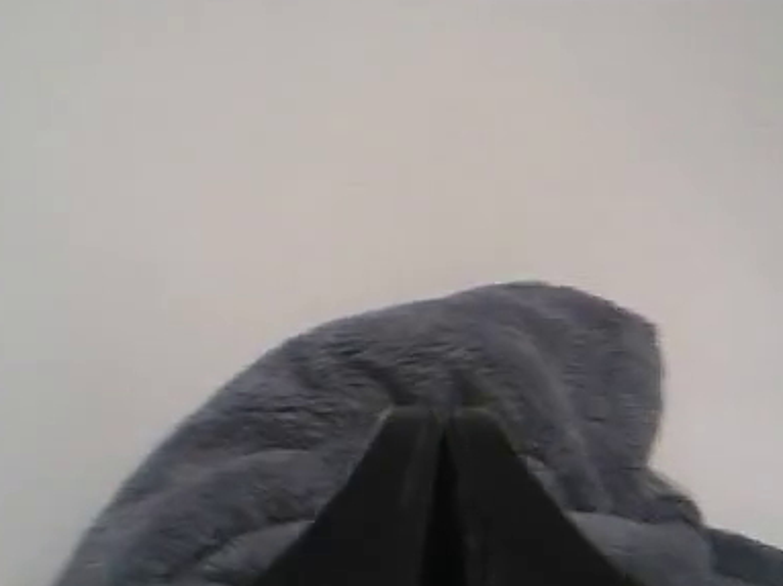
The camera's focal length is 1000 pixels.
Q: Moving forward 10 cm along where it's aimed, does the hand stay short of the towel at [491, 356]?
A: yes
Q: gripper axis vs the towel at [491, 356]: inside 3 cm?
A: no
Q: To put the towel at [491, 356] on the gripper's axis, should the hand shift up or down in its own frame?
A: down
